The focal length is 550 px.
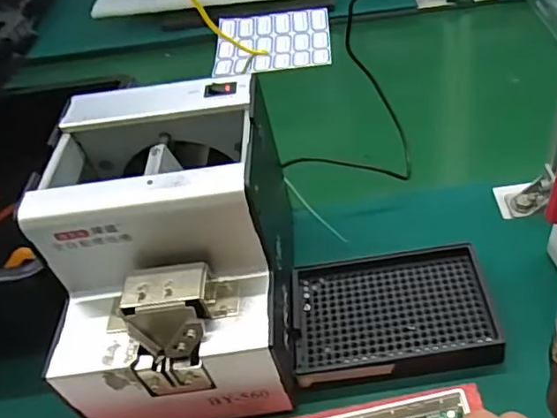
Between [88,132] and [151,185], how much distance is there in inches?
3.56

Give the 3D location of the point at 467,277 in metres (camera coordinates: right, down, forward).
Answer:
(0.139, 0.050, 0.387)

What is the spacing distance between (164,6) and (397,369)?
65.3 centimetres

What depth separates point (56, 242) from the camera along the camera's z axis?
12.75 inches

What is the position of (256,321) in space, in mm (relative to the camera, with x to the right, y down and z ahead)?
(-12, 64, 317)

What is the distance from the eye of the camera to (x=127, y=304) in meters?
0.32

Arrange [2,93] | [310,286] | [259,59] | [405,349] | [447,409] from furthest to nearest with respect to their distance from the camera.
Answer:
[259,59] > [2,93] > [310,286] > [405,349] > [447,409]

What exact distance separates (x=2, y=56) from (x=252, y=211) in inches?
16.68

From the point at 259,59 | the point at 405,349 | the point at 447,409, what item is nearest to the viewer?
the point at 447,409

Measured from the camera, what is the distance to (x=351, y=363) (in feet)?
1.17

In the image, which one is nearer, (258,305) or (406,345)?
(258,305)

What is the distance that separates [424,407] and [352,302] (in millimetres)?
97

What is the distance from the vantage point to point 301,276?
0.42 meters

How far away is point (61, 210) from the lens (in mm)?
316

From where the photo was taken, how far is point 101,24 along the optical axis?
789mm

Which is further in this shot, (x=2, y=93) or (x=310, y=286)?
(x=2, y=93)

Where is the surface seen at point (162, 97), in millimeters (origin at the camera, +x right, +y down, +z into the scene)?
(-74, -73, 382)

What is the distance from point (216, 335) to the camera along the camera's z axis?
1.038 feet

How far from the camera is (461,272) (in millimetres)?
390

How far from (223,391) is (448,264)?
0.605 ft

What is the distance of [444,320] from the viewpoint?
1.203 ft

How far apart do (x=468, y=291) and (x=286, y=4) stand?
0.55 m

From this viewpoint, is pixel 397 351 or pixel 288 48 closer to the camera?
pixel 397 351
